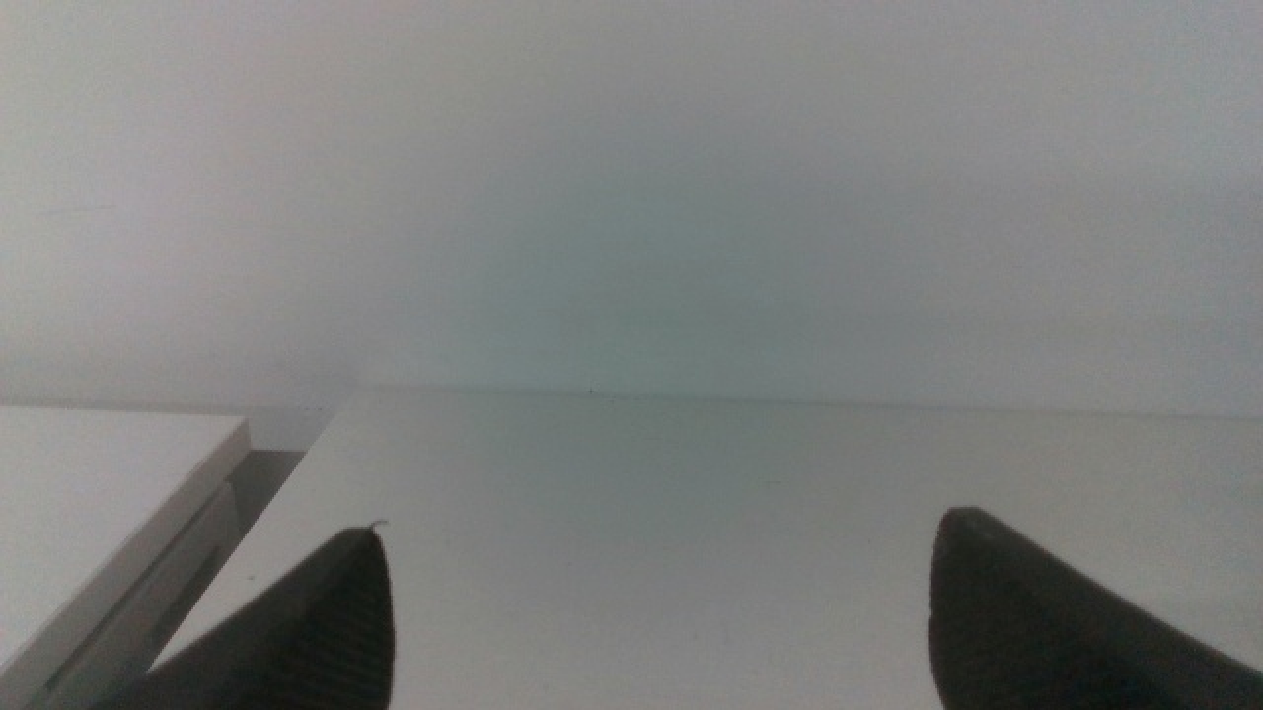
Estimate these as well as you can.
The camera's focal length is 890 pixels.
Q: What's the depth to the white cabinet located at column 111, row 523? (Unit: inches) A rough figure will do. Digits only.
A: 19
